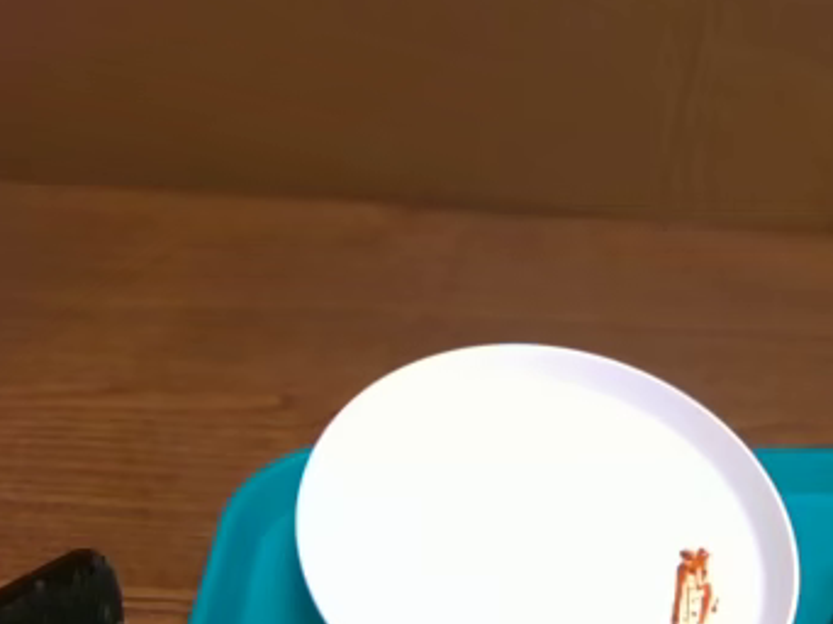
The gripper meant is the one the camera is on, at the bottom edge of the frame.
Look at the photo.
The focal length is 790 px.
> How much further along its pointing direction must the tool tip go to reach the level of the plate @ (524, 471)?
about 21.3 cm
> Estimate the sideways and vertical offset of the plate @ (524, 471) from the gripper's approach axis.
right by 1.0 cm; down by 14.4 cm
